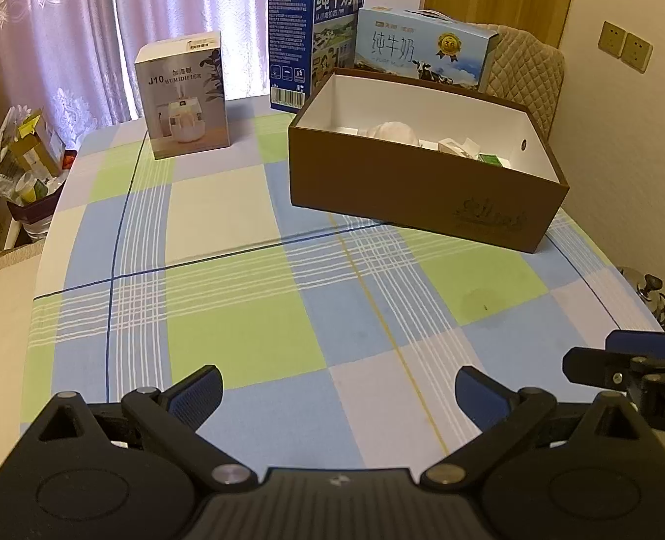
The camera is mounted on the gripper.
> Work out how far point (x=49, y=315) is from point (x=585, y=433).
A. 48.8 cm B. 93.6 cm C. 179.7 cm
A
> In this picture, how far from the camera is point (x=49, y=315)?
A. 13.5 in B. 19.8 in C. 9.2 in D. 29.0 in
A
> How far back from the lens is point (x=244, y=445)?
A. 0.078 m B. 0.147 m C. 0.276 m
C
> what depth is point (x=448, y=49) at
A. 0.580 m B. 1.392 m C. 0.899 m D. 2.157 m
A
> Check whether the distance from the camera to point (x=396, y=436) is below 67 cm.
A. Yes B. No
A
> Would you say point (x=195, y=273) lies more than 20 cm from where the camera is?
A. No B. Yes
B
